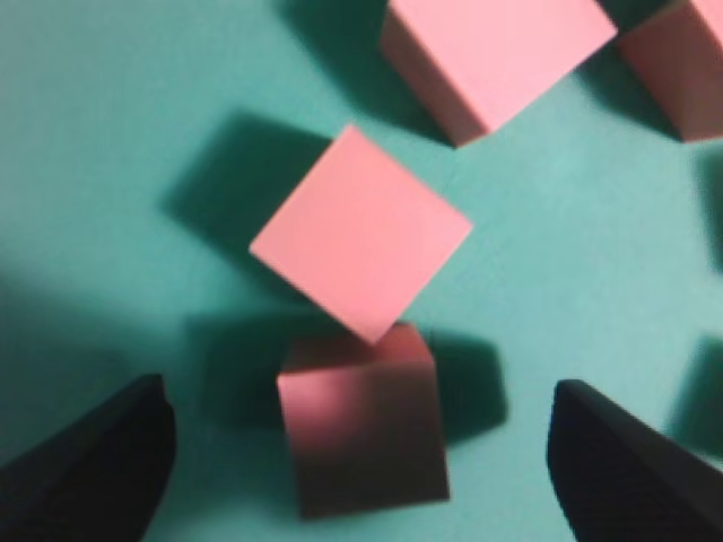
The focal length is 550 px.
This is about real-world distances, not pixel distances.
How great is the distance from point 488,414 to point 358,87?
77 millimetres

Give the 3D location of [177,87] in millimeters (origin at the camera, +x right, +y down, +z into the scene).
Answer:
(-42, -37, 127)

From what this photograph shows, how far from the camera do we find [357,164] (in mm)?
101

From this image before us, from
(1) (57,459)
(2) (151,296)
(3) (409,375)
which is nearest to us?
(1) (57,459)

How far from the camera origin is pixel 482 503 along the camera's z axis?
0.091m

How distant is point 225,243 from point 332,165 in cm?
4.3

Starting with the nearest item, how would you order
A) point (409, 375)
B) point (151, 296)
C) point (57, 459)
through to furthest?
point (57, 459) < point (409, 375) < point (151, 296)

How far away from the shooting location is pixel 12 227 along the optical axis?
0.420 ft

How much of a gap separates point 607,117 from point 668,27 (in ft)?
0.086

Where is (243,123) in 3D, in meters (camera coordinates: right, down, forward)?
(-0.028, -0.029, 0.128)

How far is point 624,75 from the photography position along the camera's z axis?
5.21 inches

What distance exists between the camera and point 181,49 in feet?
0.416

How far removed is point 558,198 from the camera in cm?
13.4

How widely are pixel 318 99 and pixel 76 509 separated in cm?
9.3

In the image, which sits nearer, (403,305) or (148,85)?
(403,305)

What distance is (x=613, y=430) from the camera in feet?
0.307

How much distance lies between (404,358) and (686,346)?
78 mm

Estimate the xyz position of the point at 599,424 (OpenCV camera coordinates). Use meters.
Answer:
(0.041, 0.030, 0.098)

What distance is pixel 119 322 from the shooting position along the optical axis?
0.430ft

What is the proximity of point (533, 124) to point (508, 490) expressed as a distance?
0.086 meters

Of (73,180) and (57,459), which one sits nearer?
(57,459)

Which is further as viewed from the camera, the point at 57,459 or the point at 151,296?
the point at 151,296

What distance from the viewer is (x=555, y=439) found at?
117 millimetres
